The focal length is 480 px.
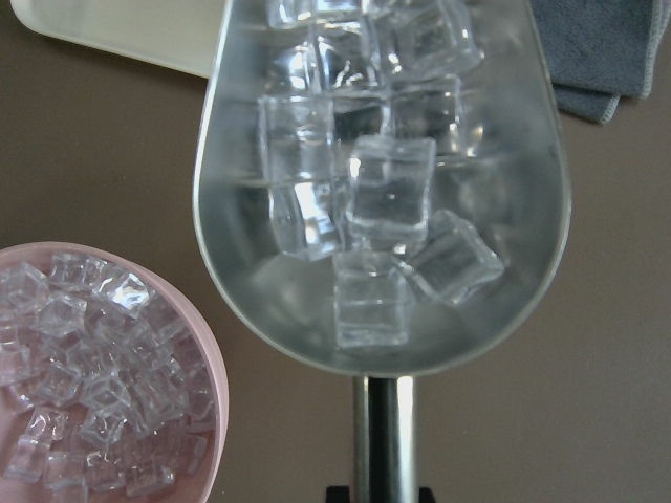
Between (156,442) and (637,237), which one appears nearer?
(156,442)

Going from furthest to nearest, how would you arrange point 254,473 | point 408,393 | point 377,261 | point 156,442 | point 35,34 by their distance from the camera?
point 35,34, point 254,473, point 156,442, point 377,261, point 408,393

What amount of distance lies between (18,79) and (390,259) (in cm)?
39.1

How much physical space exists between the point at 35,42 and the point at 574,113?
16.35 inches

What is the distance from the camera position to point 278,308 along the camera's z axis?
13.1 cm

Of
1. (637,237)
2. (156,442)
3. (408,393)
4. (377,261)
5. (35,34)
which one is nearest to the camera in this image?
(408,393)

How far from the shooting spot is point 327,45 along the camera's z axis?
5.47 inches

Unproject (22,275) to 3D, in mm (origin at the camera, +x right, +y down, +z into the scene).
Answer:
(-195, 16, 300)

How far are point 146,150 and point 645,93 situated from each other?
362 mm

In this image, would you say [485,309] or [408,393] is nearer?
[408,393]

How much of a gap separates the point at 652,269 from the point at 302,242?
30.3cm

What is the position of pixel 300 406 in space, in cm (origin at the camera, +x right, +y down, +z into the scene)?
(-2.7, 11.5, 35.6)

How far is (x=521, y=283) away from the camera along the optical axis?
0.189m

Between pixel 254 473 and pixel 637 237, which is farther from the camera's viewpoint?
pixel 254 473

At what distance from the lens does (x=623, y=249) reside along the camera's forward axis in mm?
337

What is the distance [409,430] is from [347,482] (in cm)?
26.9

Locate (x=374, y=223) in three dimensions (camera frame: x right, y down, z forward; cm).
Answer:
(1.1, -0.7, 13.6)

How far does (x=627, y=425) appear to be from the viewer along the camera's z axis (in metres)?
0.334

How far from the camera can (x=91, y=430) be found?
12.40 inches

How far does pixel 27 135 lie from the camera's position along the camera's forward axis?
0.382 meters

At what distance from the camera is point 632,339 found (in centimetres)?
33.5

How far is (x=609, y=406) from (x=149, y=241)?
0.354 metres

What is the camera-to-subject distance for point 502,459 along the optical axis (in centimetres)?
34.1
